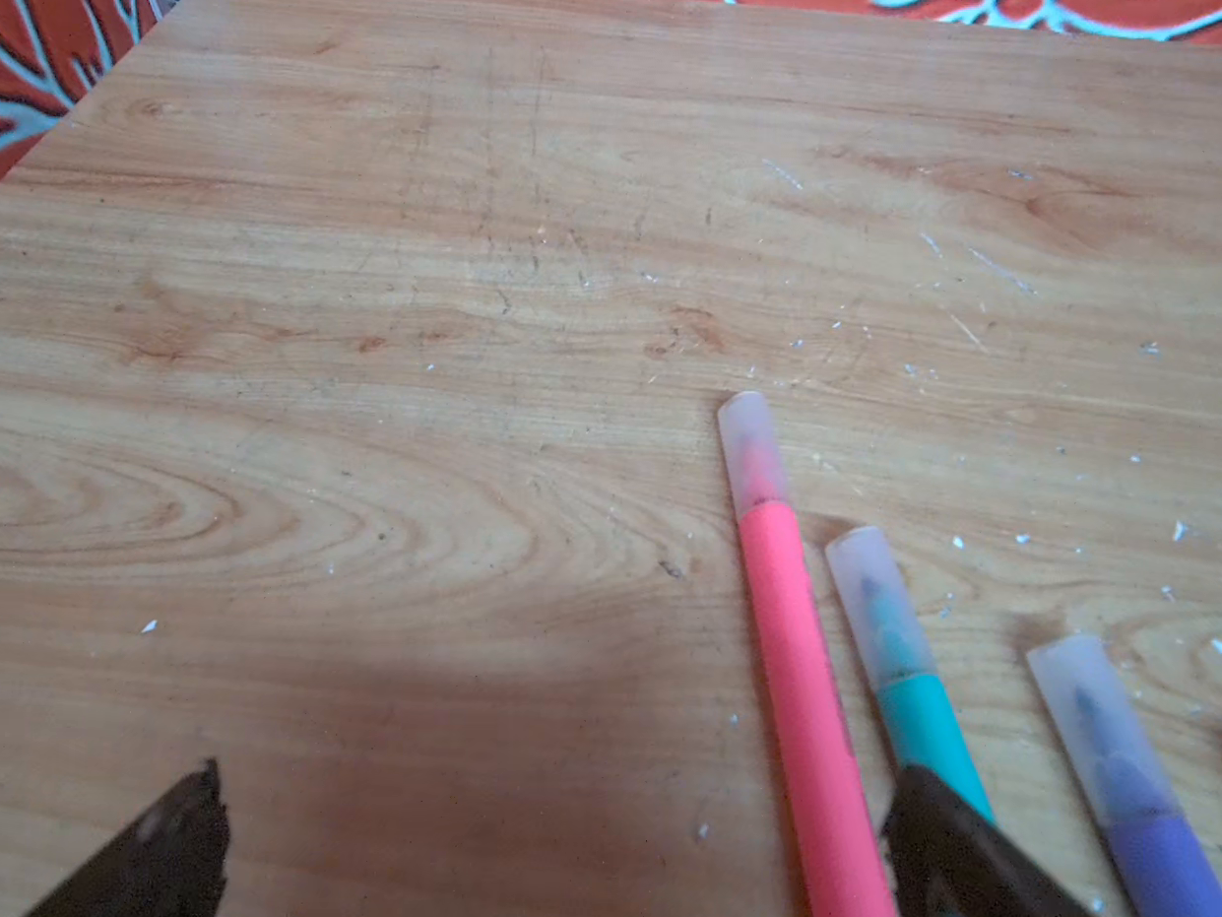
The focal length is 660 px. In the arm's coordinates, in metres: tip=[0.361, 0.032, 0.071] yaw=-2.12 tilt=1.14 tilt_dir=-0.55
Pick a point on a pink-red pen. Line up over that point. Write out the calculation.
Pink-red pen: pixel (810, 728)
Going straight down, the gripper lands at: (540, 871)
Error right in the picture ~ 0.059 m
Error up in the picture ~ 0.024 m
Picture right, in the arm's axes = (cos(yaw), sin(yaw)) = (cos(-2.12), sin(-2.12)) = (-0.522, -0.853)
Picture up, in the arm's axes = (-sin(yaw), cos(yaw)) = (0.853, -0.522)
Move = error right * picture right + error up * picture up = 0.059 * (-0.522, -0.853) + 0.024 * (0.853, -0.522) = (-0.010, -0.063) m
New position = tip + move = (0.361, 0.032) + (-0.010, -0.063) = (0.351, -0.031) m
Distance to move = sqrt((-0.010)**2 + (-0.063)**2) = 0.064 m
Already lined up (within 0.02 m)? 0.064 >= 0.02, so no
